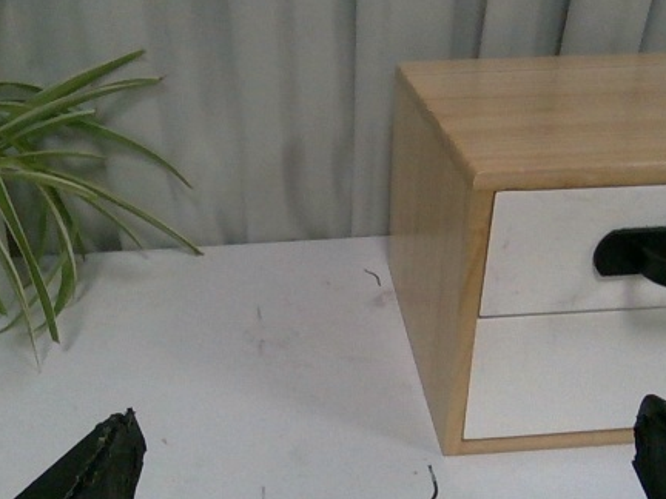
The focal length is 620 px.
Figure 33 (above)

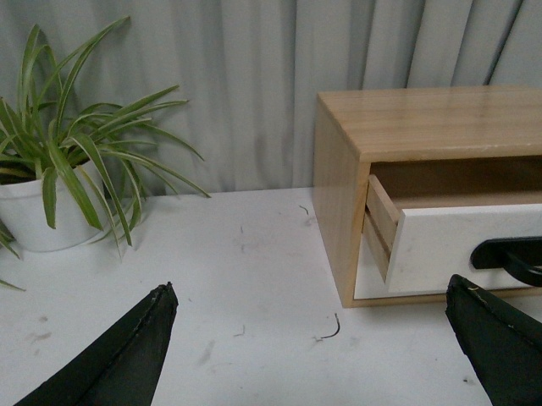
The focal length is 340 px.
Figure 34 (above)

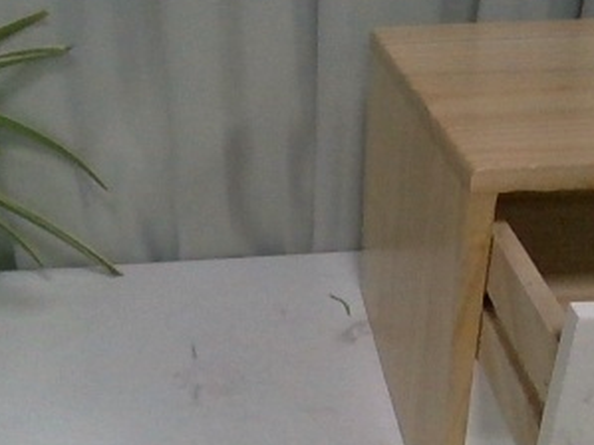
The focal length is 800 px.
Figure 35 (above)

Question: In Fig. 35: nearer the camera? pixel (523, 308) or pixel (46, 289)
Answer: pixel (523, 308)

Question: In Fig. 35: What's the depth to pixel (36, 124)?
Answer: approx. 613 millimetres

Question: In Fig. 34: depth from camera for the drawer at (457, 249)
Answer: approx. 262 millimetres

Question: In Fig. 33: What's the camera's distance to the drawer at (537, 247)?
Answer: approx. 338 millimetres

